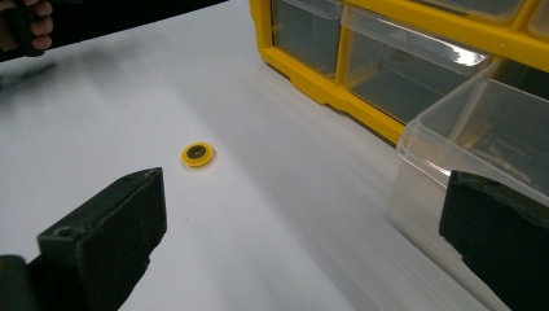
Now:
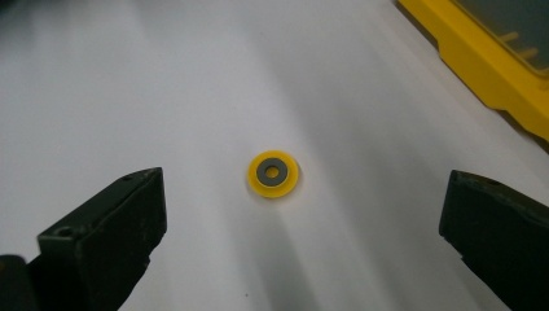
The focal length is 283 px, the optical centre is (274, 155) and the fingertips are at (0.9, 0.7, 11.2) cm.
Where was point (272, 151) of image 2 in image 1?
[197, 142]
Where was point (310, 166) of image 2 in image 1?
[221, 150]
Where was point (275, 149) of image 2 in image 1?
[198, 141]
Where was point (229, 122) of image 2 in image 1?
[167, 134]
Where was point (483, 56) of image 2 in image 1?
[310, 79]
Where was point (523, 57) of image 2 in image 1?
[329, 77]
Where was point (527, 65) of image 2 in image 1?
[331, 80]
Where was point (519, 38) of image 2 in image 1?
[326, 68]
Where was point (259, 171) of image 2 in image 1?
[188, 153]
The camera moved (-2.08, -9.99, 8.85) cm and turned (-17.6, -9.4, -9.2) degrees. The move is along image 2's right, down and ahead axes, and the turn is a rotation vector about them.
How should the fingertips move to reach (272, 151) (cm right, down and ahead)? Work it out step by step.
Match in image 1: (197, 142)
Lens distortion: small
Without the rotation = (197, 142) rotated by (17.6, 9.4, 9.2) degrees = (252, 43)
Shift in y = 43 − 151 = -108 px
Pixels from centre = 43 − 155 = -112 px
Depth = (focal length × move down − pixels from centre × move ahead) / shift = (283 × (-9.99) − (-112) × 8.85) / (-108) = (-2827.17 − (-991.2)) / (-108) = -1835.97 / (-108) = 17.0 cm
Right of the camera = (x − centre x) × depth / focal length = (272 − 274) × 17.0 / 283 = -0.1 cm
Down from the camera = (y − centre y) × depth / focal length = (151 − 155) × 17.0 / 283 = -0.2 cm
Offset = (right, down, depth) − fingertips = (-0.1, -0.2, 17.0) − (0.9, 0.7, 11.2) = (-1.0, -0.9, 5.8) cm
Would the fingertips close on that exact spot? no
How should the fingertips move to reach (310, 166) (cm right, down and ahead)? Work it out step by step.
Match in image 1: (221, 150)
Lens distortion: small
Without the rotation = (221, 150) rotated by (17.6, 9.4, 9.2) degrees = (275, 56)
Shift in y = 56 − 166 = -110 px
Pixels from centre = 56 − 155 = -99 px
Depth = (focal length × move down − pixels from centre × move ahead) / shift = (283 × (-9.99) − (-99) × 8.85) / (-110) = (-2827.17 − (-876.15)) / (-110) = -1951.02 / (-110) = 17.7 cm
Right of the camera = (x − centre x) × depth / focal length = (310 − 274) × 17.7 / 283 = 2.3 cm
Down from the camera = (y − centre y) × depth / focal length = (166 − 155) × 17.7 / 283 = 0.7 cm
Offset = (right, down, depth) − fingertips = (2.3, 0.7, 17.7) − (0.9, 0.7, 11.2) = (1.4, 0.0, 6.5) cm
Would the fingertips close on that exact spot? no
